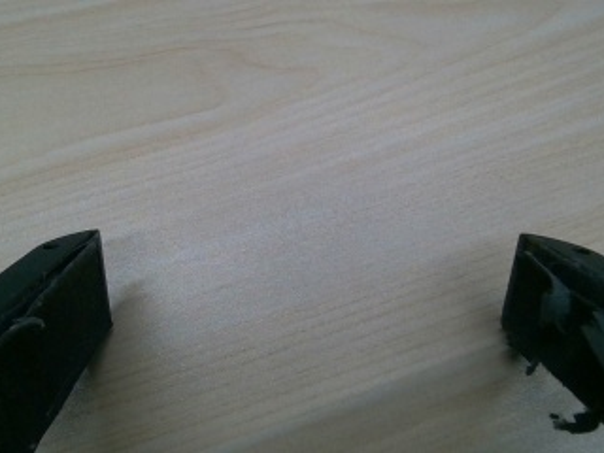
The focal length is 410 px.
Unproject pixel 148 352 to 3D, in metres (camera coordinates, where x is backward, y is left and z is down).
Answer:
(-0.095, 0.037, 0.030)

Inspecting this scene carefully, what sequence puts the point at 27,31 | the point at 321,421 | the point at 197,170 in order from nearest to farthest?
the point at 321,421 → the point at 197,170 → the point at 27,31

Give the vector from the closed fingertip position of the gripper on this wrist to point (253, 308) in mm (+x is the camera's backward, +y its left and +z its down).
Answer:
(14, 12, 14)

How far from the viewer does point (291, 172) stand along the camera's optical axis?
0.115 m

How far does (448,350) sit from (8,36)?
171 millimetres

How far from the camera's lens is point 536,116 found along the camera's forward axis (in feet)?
0.427

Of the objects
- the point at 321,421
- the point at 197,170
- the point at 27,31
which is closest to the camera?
the point at 321,421

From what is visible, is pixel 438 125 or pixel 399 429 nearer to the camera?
pixel 399 429

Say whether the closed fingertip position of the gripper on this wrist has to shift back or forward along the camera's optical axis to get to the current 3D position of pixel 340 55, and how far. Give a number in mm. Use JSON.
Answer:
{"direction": "forward", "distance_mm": 23}

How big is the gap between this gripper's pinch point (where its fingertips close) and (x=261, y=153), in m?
0.030

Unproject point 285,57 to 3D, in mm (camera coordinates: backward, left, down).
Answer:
(-134, 6, -56)

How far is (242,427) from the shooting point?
0.090 m

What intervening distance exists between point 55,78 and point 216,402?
0.375ft

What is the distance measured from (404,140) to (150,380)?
0.310 feet

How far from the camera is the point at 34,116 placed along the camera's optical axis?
0.396ft

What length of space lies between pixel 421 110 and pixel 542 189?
4.0 centimetres

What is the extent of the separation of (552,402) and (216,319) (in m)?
0.078

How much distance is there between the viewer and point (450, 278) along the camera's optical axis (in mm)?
107

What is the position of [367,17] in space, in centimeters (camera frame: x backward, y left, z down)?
(-14.5, -2.2, -7.3)

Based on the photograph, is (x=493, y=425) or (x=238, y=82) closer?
(x=493, y=425)

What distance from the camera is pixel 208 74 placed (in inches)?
5.12

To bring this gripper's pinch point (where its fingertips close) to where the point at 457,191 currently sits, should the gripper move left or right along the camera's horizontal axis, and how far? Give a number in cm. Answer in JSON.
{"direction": "right", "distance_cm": 4.2}

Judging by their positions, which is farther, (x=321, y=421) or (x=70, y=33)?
(x=70, y=33)

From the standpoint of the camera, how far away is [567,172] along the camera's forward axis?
4.80 inches

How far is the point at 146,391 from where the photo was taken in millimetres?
92

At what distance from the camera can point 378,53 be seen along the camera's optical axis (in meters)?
0.137

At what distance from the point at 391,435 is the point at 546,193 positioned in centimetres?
7.8
